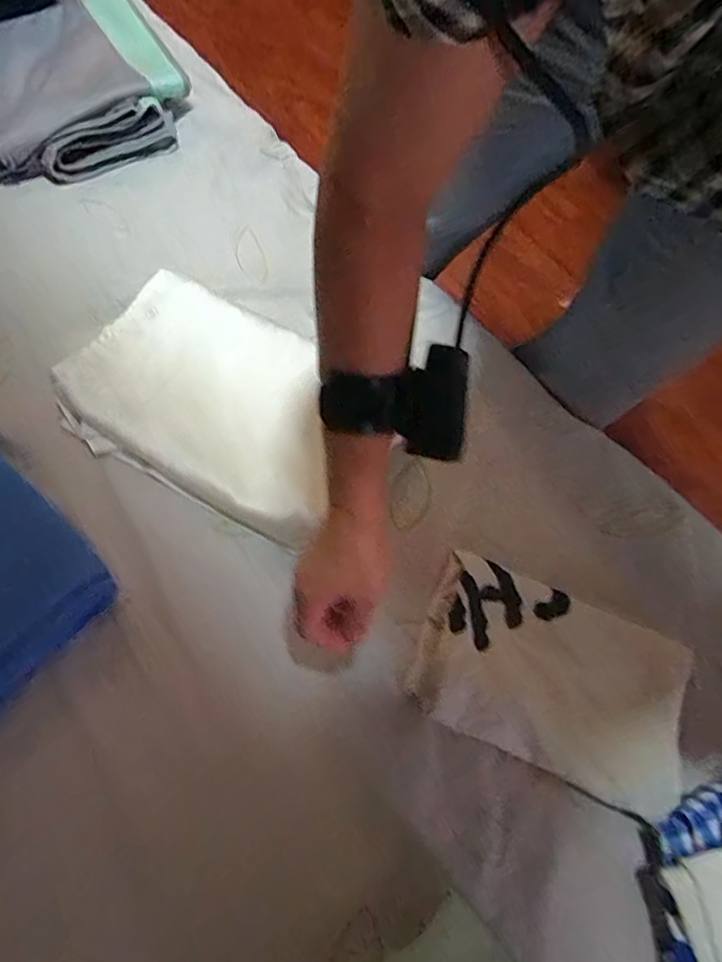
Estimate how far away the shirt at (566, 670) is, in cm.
43.0
